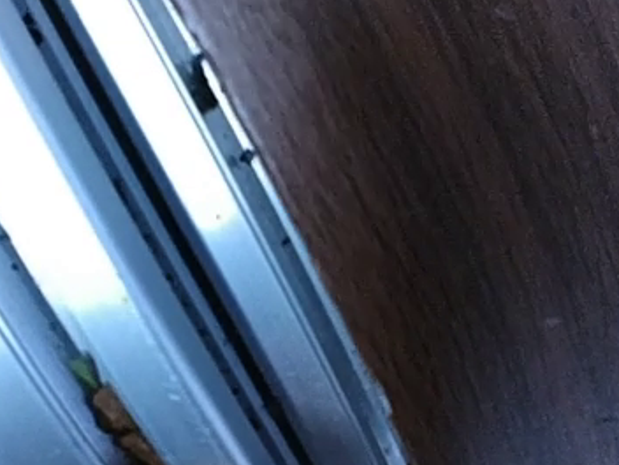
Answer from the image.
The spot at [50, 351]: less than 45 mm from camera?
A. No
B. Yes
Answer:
A
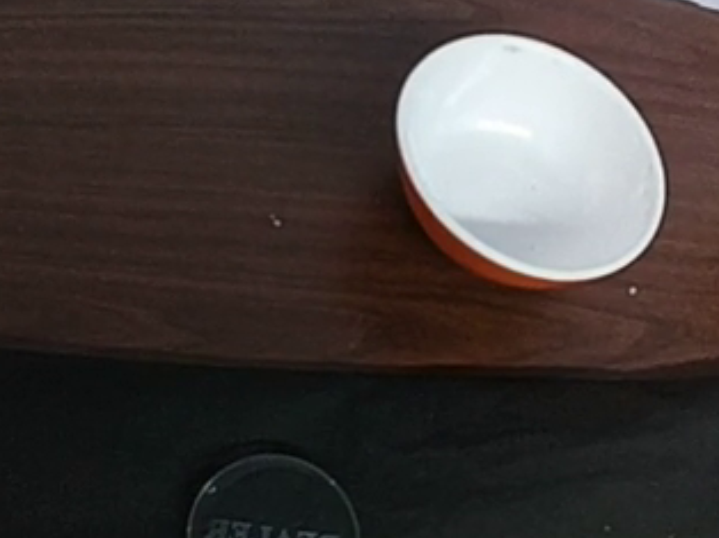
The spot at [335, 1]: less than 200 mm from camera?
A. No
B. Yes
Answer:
A
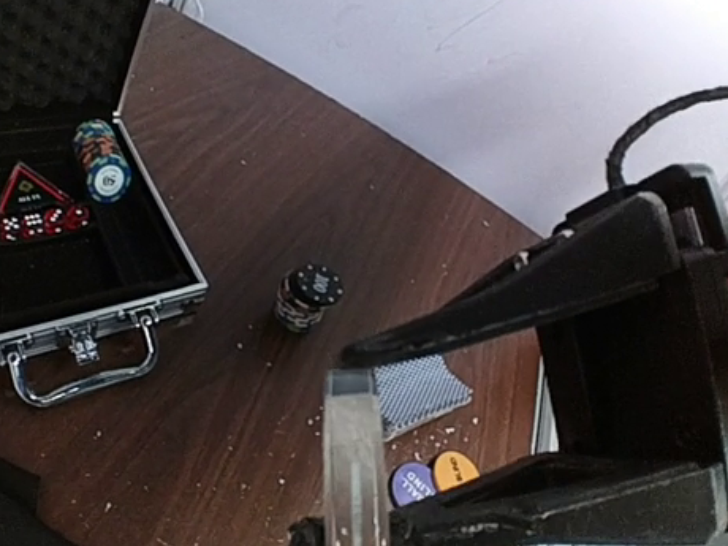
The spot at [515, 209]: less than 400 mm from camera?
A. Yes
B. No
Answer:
B
